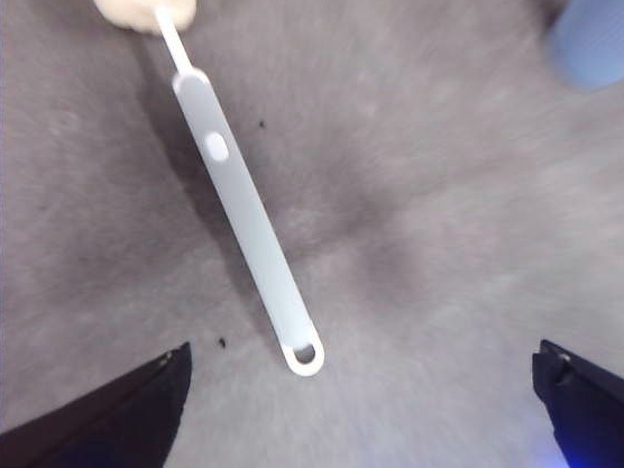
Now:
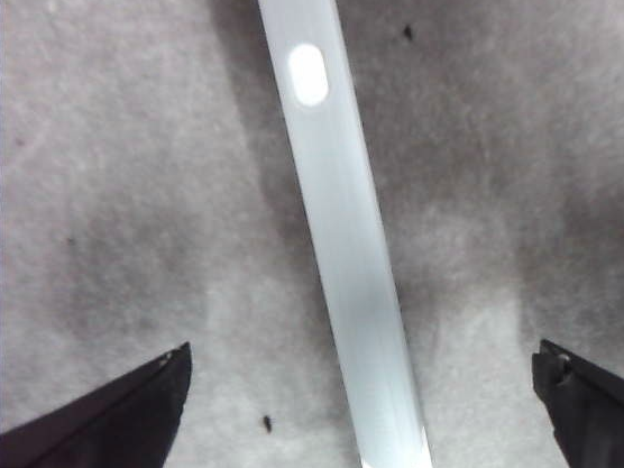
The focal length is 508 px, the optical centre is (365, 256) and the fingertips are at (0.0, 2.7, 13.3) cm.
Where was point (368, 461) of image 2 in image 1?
[284, 342]
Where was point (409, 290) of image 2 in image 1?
[289, 253]
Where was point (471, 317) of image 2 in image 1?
[325, 259]
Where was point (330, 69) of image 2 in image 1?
[228, 142]
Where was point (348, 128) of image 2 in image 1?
[242, 170]
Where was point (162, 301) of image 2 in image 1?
[145, 282]
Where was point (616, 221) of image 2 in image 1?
[384, 201]
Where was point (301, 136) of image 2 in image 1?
[218, 177]
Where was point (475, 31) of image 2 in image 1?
[296, 121]
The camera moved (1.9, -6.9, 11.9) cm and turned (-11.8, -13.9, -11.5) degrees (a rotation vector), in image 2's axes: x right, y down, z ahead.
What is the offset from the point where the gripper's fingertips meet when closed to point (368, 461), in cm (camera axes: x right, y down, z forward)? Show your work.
In image 1: (284, 342)
Lens distortion: small
Corrected for the turn = (284, 342) rotated by (11.8, 13.9, 11.5) degrees = (403, 231)
Parallax in y = 231 - 461 = -230 px
Pixels from centre = 231 - 256 = -25 px
Depth = (focal length * move down - pixels from centre * move ahead) / parallax = (508 * (-6.9) - (-25) * 11.9) / (-230) = (-3505.2 - (-297.5)) / (-230) = -3207.7 / (-230) = 13.9 cm
Right of the camera = (x - centre x) * depth / focal length = (368 - 365) * 13.9 / 508 = 0.1 cm
Down from the camera = (y - centre y) * depth / focal length = (461 - 256) * 13.9 / 508 = 5.6 cm
Offset = (right, down, depth) - fingertips = (0.1, 5.6, 13.9) - (0.0, 2.7, 13.3) = (0.1, 2.9, 0.6) cm
Is that point where the fingertips would close? no
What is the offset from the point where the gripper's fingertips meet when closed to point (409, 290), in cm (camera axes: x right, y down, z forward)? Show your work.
In image 1: (289, 253)
Lens distortion: small
Corrected for the turn = (289, 253) rotated by (11.8, 13.9, 11.5) degrees = (425, 144)
Parallax in y = 144 - 290 = -146 px
Pixels from centre = 144 - 256 = -112 px
Depth = (focal length * move down - pixels from centre * move ahead) / parallax = (508 * (-6.9) - (-112) * 11.9) / (-146) = (-3505.2 - (-1332.8)) / (-146) = -2172.4 / (-146) = 14.9 cm
Right of the camera = (x - centre x) * depth / focal length = (409 - 365) * 14.9 / 508 = 1.3 cm
Down from the camera = (y - centre y) * depth / focal length = (290 - 256) * 14.9 / 508 = 1.0 cm
Offset = (right, down, depth) - fingertips = (1.3, 1.0, 14.9) - (0.0, 2.7, 13.3) = (1.3, -1.7, 1.6) cm
Is that point where the fingertips would close? no
